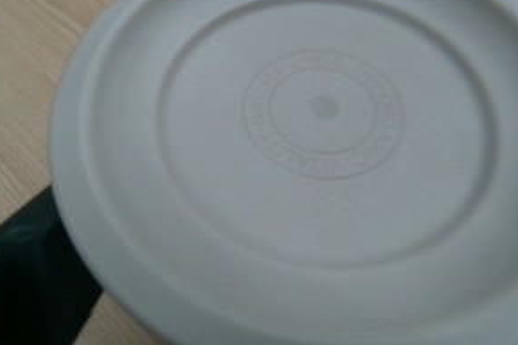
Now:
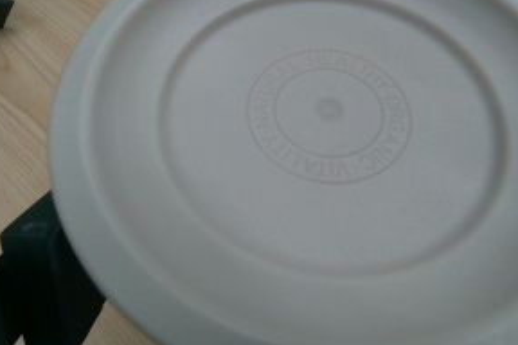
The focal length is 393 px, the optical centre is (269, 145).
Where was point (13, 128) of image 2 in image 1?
out of view
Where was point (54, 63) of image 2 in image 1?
out of view
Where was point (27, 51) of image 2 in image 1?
out of view
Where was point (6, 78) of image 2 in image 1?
out of view
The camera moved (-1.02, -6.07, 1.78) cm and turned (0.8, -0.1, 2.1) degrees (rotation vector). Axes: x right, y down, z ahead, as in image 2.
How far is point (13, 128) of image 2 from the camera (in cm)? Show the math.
In image 1: out of view, so can't triangulate
Depth ≈ 18.6 cm
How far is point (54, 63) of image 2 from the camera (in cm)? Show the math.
In image 1: out of view, so can't triangulate
Depth ≈ 20.8 cm
